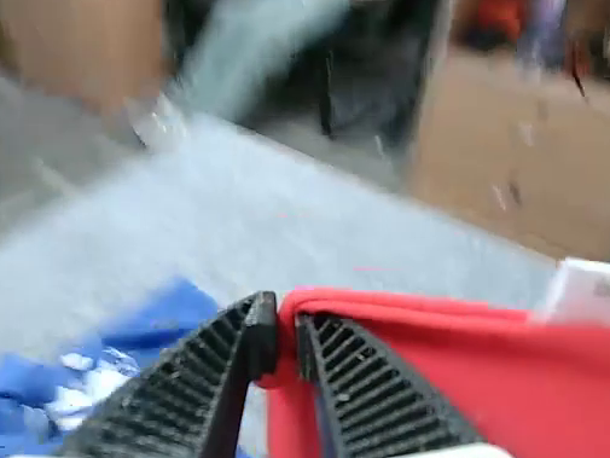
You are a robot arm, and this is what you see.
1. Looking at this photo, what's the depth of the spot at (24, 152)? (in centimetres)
171.9
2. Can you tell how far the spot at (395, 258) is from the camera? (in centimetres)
50.5
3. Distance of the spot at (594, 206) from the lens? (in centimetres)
124.1
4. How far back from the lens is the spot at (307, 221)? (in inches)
20.8
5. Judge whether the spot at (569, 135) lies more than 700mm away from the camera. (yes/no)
Yes.
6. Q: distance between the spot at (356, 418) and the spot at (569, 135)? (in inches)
48.8
